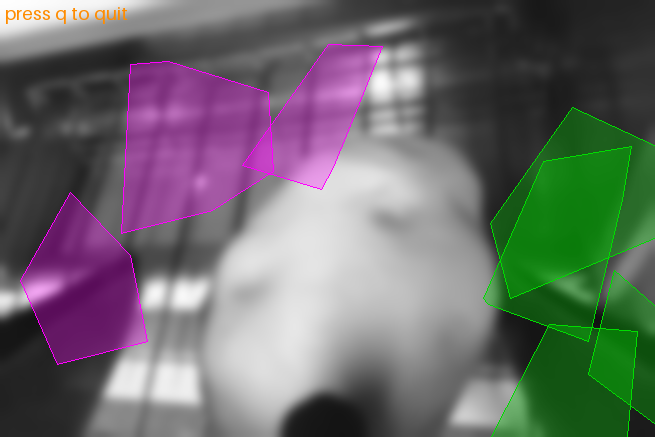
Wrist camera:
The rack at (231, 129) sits 0.173 meters from the gripper's fingertips.
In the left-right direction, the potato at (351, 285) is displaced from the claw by 0.006 meters to the right.
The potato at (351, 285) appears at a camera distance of 0.083 meters.
